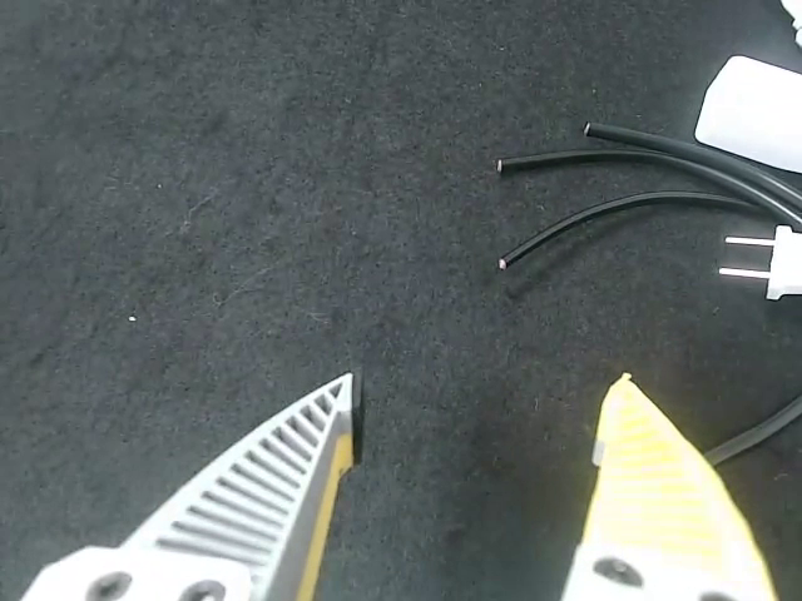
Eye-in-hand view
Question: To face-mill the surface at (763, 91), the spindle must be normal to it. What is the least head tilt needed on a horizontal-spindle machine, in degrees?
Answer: 82

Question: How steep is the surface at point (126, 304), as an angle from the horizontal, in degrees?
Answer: 0

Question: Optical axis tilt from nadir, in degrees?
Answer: 19

